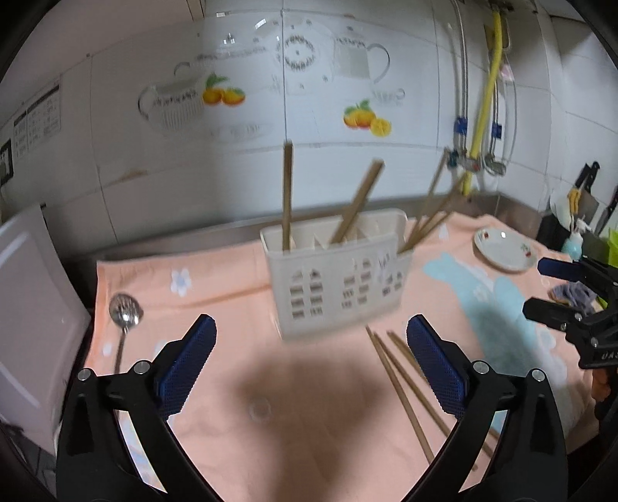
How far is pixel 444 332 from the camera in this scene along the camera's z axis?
0.299m

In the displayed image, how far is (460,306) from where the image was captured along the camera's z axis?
343 millimetres

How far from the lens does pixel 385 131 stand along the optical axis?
38.9 cm

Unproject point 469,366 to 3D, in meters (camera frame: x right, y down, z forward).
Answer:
(0.056, 0.042, 0.063)

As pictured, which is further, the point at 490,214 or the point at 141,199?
the point at 490,214

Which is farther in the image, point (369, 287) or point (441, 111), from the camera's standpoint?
point (441, 111)

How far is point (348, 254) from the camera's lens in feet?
0.818

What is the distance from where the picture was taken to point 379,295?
30.7 centimetres

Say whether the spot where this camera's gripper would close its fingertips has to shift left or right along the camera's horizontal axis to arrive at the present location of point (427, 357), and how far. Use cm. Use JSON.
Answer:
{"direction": "right", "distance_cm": 4.9}

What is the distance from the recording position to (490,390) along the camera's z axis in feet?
0.162

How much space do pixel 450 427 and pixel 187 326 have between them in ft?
1.266

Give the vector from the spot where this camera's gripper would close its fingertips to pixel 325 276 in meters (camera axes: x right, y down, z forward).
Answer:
(0.015, -0.006, 0.126)

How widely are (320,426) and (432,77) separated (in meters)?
0.614

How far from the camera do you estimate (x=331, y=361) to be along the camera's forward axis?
277mm

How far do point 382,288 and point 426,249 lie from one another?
0.259 metres

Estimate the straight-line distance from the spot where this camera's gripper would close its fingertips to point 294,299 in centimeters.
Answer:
13.7

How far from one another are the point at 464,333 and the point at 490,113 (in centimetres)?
52.9

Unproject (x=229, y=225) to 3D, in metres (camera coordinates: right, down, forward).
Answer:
(-0.131, -0.039, 0.363)

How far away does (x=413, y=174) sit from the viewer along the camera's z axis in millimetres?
452

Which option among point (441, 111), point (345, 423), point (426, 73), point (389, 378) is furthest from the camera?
point (441, 111)

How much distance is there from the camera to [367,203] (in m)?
0.437

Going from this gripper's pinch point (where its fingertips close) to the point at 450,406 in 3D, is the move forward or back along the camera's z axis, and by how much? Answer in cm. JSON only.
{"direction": "back", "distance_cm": 7.1}

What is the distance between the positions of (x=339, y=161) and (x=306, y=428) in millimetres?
397

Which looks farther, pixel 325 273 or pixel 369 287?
pixel 369 287

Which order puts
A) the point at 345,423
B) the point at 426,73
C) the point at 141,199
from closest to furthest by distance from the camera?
the point at 345,423 → the point at 141,199 → the point at 426,73

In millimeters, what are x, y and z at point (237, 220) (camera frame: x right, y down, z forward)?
(-125, -50, 389)

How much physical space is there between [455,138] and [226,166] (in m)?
0.488
